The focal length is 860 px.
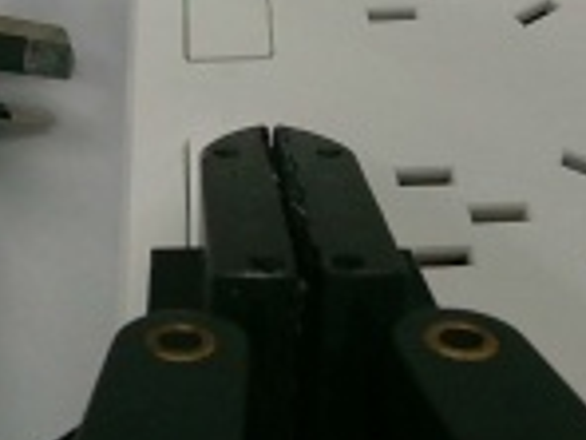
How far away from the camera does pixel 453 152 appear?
0.411 ft

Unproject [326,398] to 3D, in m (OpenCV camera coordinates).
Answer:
(0.003, 0.015, 0.076)

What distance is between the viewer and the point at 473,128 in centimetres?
12.8

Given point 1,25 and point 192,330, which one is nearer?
point 192,330

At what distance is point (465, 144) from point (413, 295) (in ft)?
0.164

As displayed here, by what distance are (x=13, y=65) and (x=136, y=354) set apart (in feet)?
0.289

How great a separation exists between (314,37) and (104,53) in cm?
4.9

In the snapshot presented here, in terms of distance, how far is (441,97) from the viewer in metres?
0.130

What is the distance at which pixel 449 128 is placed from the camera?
12.7 centimetres

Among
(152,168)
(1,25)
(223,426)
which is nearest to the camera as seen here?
(223,426)

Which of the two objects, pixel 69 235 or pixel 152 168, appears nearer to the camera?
pixel 152 168

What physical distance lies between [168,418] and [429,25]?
0.307ft

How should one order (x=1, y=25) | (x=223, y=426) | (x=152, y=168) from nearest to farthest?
(x=223, y=426)
(x=152, y=168)
(x=1, y=25)

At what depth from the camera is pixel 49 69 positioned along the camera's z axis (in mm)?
143

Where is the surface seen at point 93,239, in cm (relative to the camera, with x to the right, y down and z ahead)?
(-3.4, 0.3, 14.2)

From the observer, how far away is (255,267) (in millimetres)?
76

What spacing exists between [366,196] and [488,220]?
4.0cm

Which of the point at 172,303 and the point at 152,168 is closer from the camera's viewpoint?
the point at 172,303

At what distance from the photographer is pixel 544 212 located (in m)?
0.121

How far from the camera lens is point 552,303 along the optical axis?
0.114 metres

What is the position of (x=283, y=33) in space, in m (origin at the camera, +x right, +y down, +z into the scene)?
(-0.002, -0.030, 0.136)

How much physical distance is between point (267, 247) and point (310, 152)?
0.065 feet

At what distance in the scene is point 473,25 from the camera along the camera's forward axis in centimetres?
13.8
